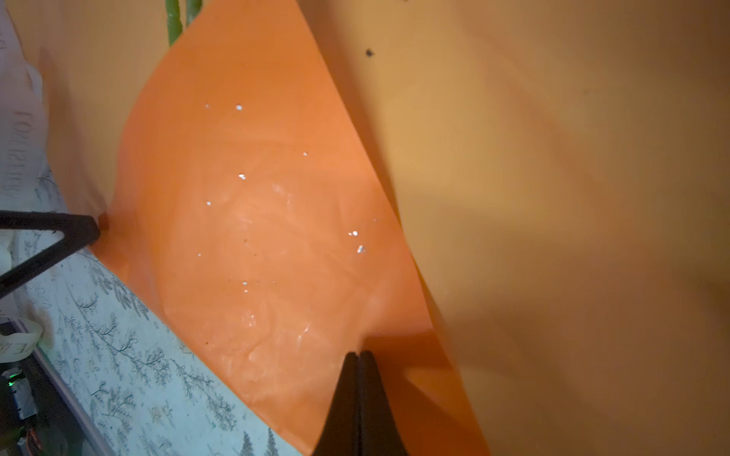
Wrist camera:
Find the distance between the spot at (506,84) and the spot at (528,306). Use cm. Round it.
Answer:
6 centimeters
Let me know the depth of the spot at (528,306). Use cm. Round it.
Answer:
7 centimeters
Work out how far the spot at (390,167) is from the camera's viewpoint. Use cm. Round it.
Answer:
8 centimeters
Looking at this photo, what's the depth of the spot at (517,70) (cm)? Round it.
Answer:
7 centimeters
